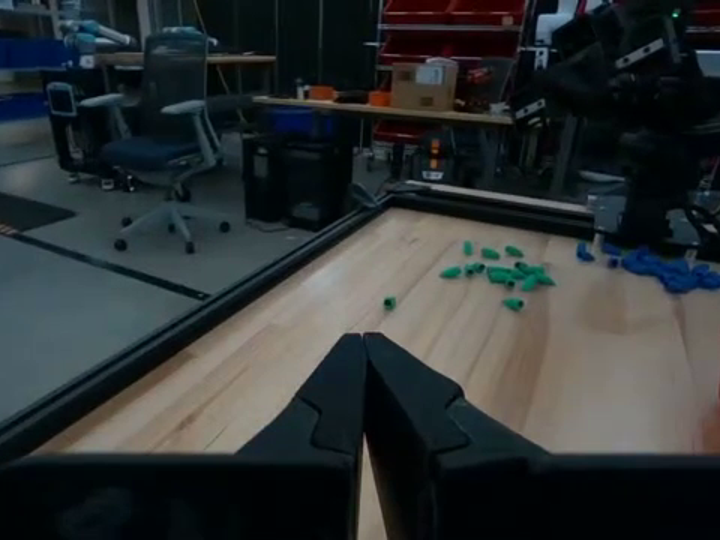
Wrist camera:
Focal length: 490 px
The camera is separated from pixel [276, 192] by 3.2 metres.
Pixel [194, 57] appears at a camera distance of 2.6 metres.
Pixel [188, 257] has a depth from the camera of 2.7 metres.
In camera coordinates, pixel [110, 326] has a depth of 2.0 metres.
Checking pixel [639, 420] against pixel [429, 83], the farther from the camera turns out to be pixel [429, 83].
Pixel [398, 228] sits 0.7 metres from the camera.
